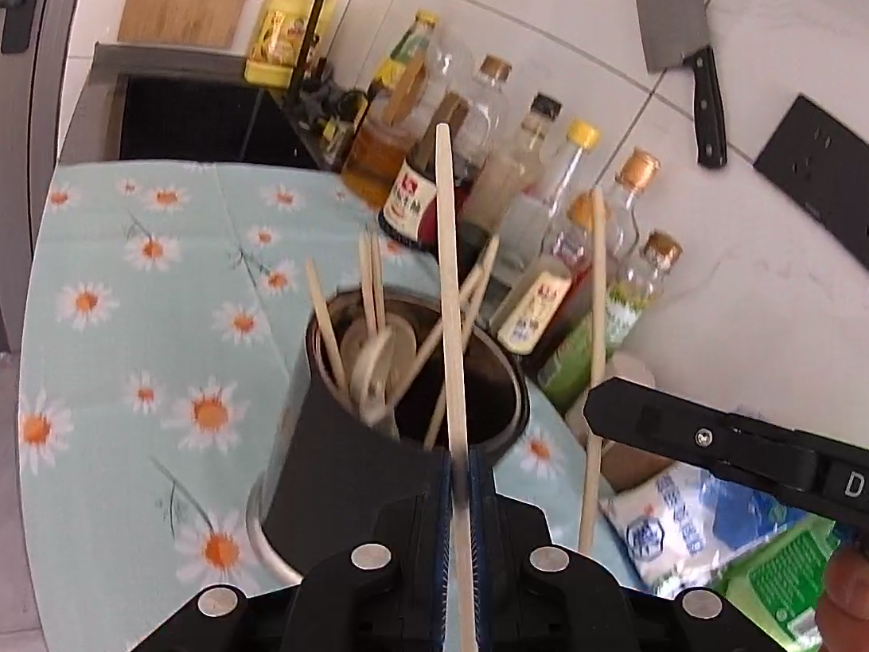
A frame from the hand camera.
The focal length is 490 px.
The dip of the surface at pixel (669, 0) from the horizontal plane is 87 deg.
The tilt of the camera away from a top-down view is 55 deg.
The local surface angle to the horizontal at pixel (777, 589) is 83 deg.
